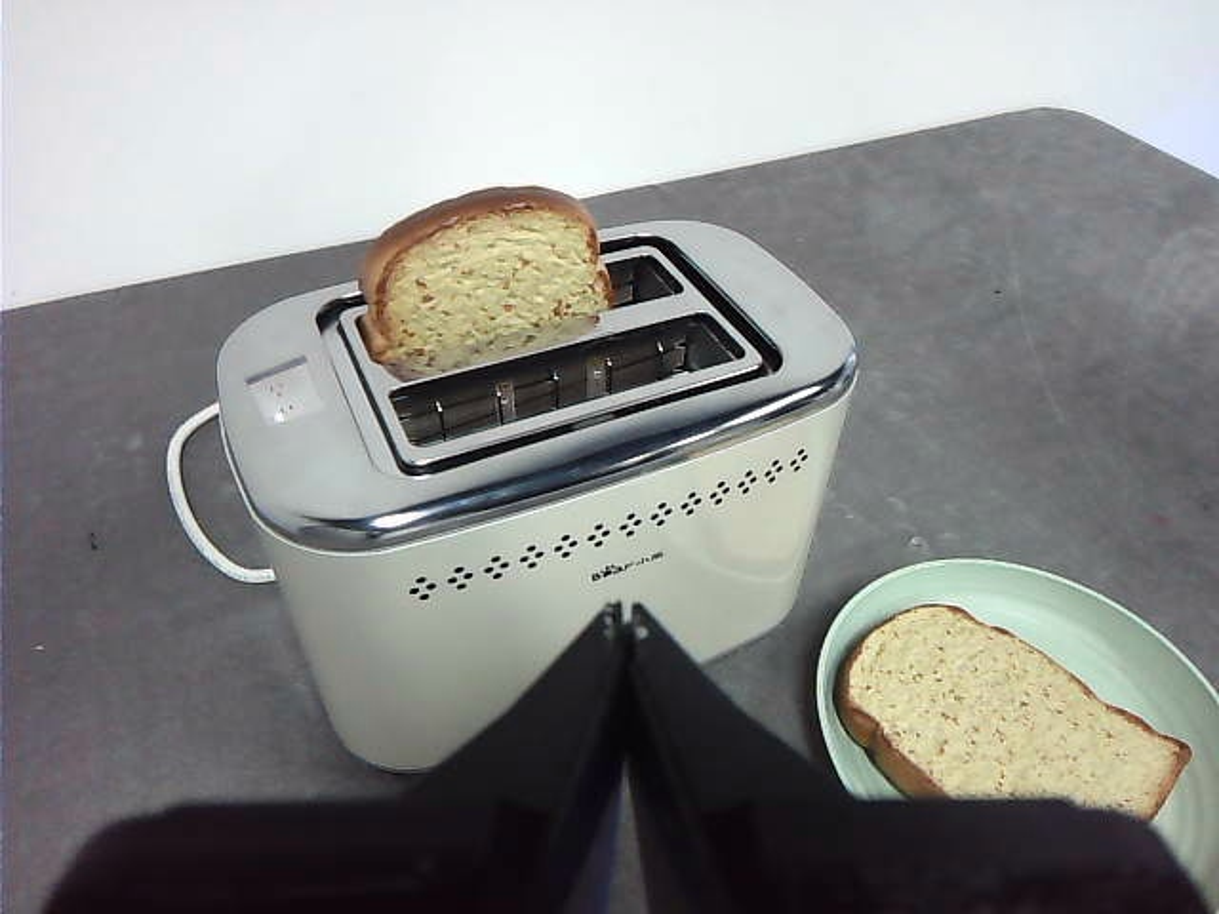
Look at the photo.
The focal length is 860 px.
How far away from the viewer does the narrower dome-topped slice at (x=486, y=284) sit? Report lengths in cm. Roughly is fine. 36 cm
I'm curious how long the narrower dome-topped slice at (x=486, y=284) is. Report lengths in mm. 99 mm
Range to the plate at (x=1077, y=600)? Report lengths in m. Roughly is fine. 0.46 m
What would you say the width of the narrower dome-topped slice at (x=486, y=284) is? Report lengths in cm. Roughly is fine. 6 cm
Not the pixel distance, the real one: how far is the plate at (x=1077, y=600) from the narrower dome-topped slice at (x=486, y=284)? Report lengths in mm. 349 mm
